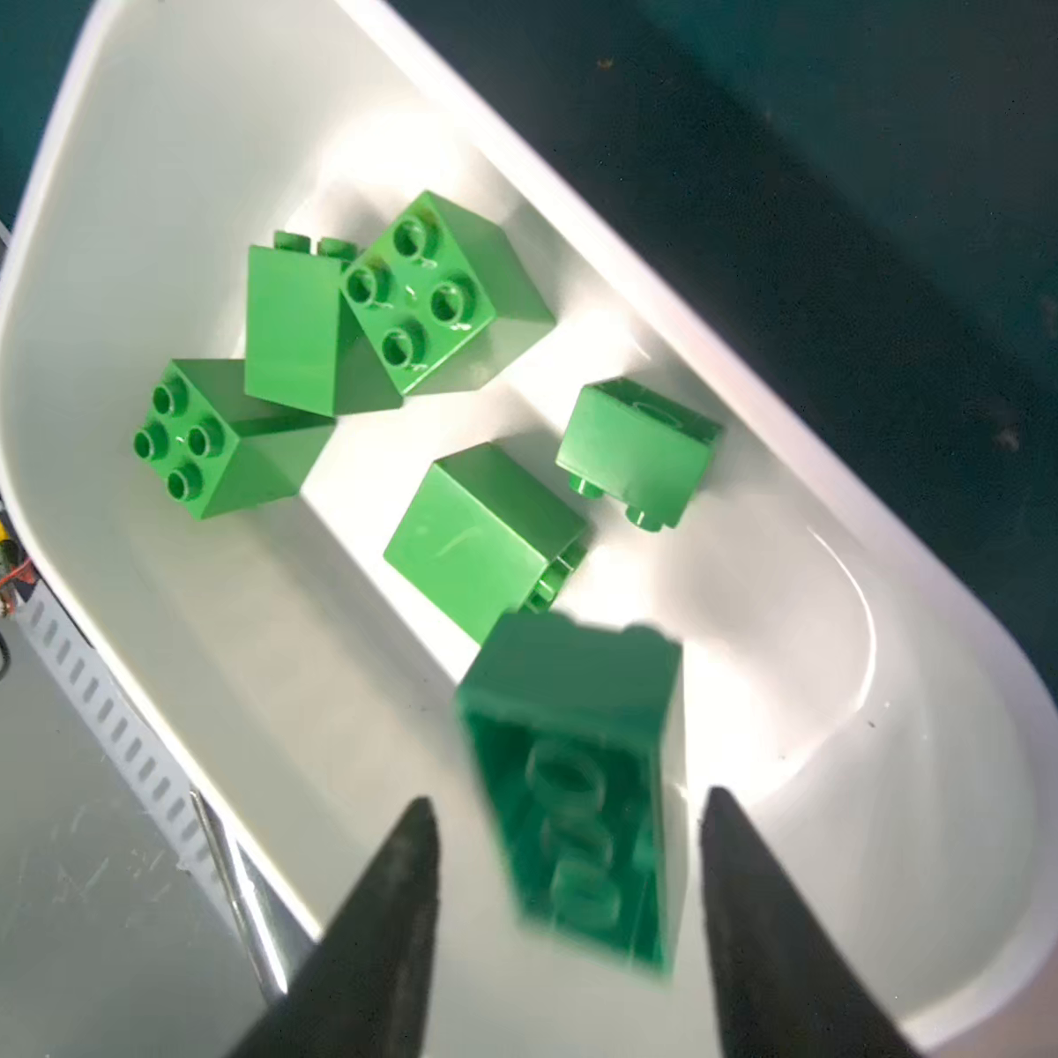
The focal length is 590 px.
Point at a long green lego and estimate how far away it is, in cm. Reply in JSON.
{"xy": [443, 299], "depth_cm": 13.3}
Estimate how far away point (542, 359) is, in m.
0.167
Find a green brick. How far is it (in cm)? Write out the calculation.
Location: (485, 545)
Edges: (421, 484), (553, 599)
Apparent size = √((553 - 421)² + (599 - 484)²) = 175 px
Real size ≈ 4.3 cm
Depth = focal length × real size / apparent size = 590 × 4.3 / 175 = 14.5 cm
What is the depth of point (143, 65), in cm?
12.7
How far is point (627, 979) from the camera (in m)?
0.146
